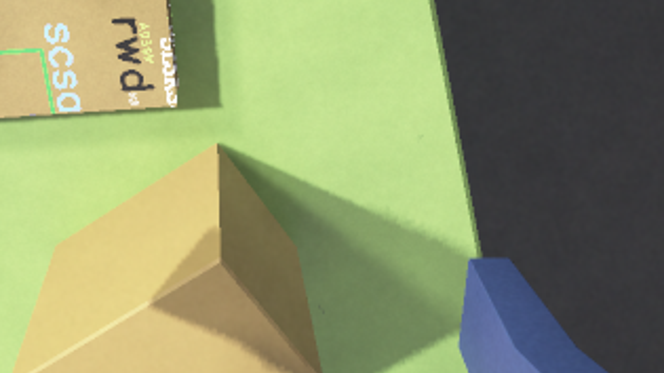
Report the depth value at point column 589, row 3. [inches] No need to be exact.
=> Roughly 39 inches from the viewpoint.
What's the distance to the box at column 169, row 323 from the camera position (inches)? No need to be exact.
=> It's roughly 7 inches from the lens.
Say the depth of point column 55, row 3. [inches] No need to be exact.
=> Close to 8 inches.
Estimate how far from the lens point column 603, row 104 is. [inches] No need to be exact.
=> Estimated at 42 inches.
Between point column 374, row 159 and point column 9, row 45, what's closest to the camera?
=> Point column 9, row 45 is nearer.
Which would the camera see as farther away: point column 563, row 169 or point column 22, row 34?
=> Point column 563, row 169 lies farther out.
